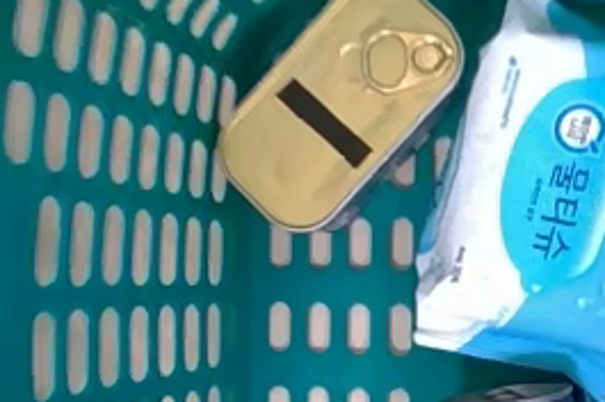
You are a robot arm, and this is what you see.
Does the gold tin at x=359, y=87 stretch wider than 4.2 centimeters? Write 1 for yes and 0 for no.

1

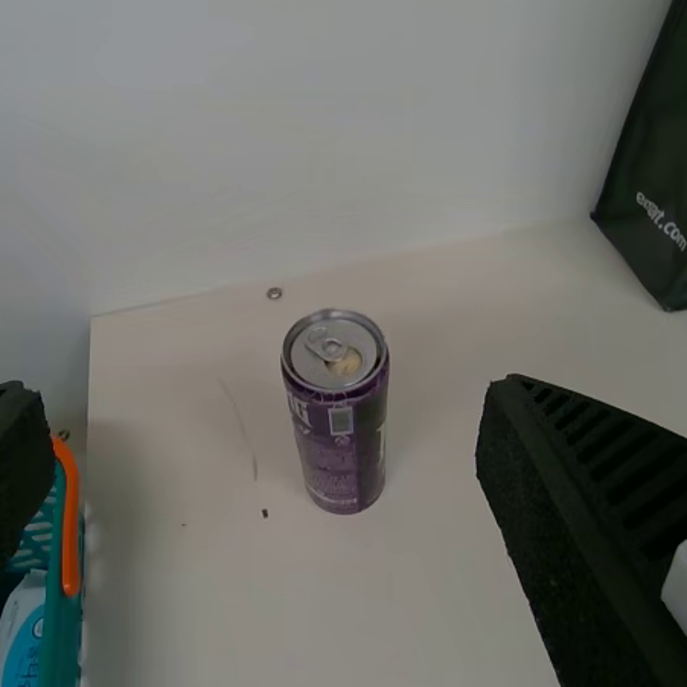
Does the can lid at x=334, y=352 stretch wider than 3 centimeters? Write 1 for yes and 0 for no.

1

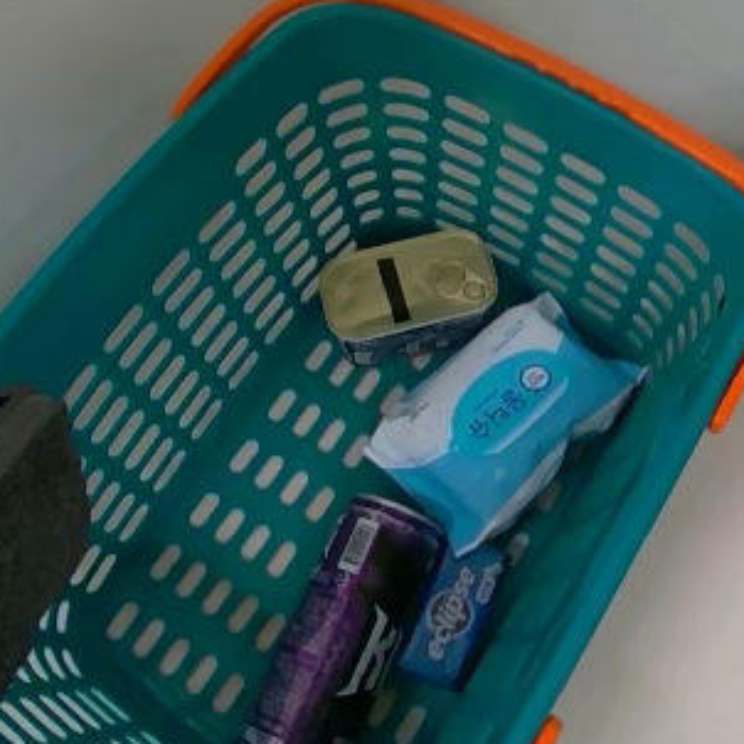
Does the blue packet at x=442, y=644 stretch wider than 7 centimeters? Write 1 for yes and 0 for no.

0

